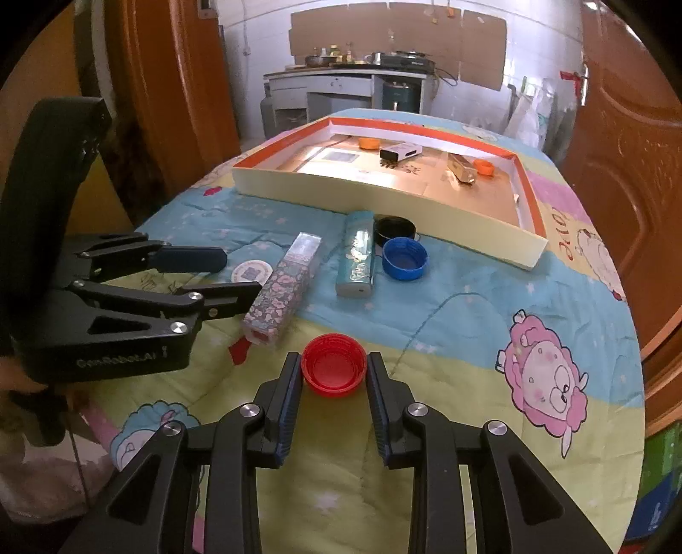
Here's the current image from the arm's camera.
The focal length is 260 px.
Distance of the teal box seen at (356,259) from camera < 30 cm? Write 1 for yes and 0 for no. 1
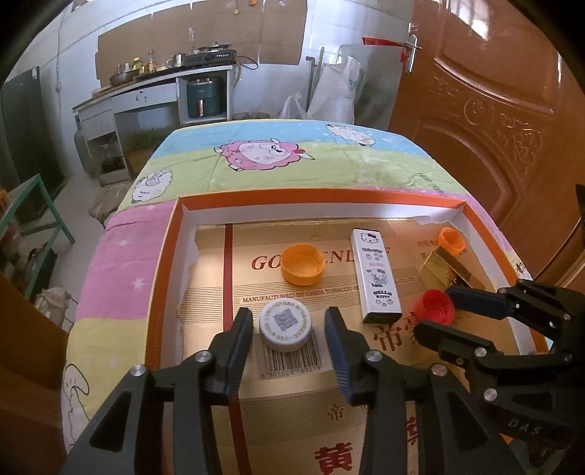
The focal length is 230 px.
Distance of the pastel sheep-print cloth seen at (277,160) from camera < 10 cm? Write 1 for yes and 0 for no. 0
